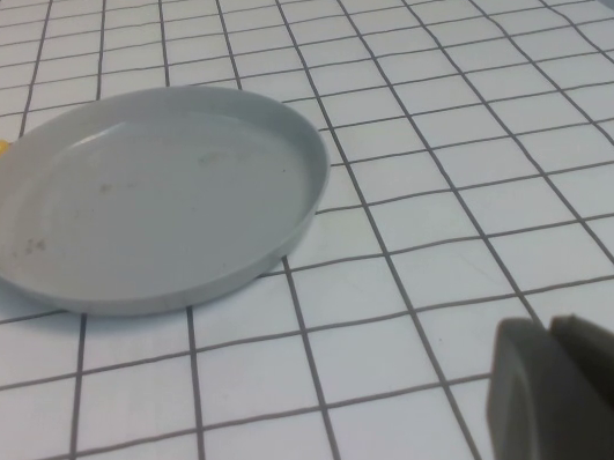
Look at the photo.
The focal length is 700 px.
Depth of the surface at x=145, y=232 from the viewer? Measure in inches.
14.8 inches
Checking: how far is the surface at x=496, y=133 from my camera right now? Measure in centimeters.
44.9 centimeters
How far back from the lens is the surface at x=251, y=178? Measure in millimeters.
411 millimeters
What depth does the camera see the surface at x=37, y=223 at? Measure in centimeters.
38.4 centimeters
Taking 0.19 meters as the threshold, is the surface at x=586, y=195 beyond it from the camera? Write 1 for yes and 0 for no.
1
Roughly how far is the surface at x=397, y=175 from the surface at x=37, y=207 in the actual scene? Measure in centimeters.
20.8 centimeters
